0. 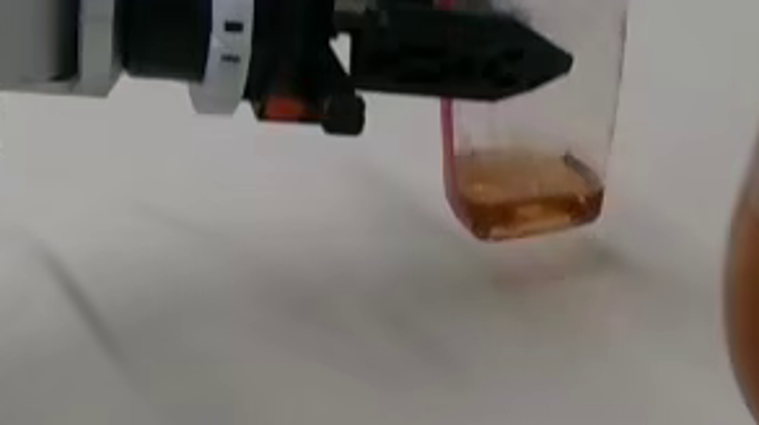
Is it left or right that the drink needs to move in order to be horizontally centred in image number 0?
Left.
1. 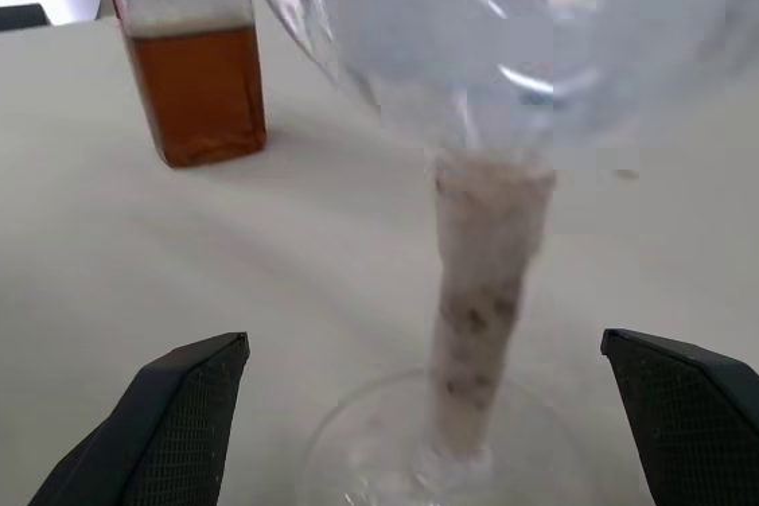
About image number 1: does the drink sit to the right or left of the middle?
Left.
